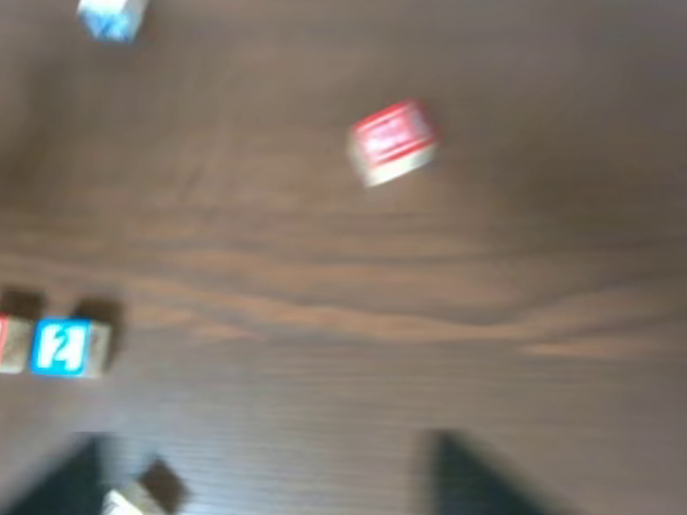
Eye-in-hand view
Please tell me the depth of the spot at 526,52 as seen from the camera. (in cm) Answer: 36.6 centimetres
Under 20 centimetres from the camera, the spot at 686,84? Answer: No
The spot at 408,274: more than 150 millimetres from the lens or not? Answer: Yes
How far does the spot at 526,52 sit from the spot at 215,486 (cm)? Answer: 31.8 centimetres
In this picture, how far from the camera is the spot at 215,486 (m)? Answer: 0.303 metres
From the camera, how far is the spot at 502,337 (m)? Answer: 0.326 metres
